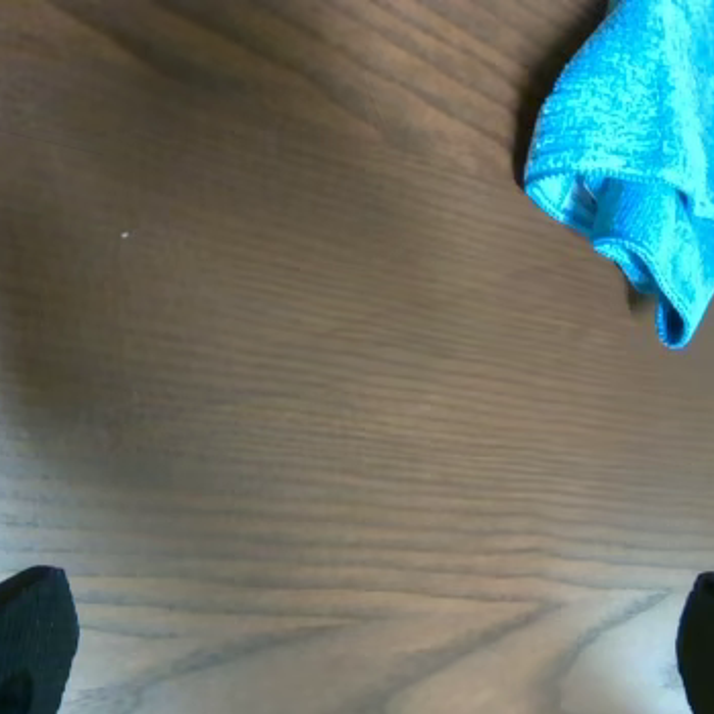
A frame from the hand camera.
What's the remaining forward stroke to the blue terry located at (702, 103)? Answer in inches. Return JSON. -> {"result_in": 10.0}
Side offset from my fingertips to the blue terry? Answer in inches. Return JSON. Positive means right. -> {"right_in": 6.0}
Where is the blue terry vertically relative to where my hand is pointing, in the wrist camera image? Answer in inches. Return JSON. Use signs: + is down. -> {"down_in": -1.9}
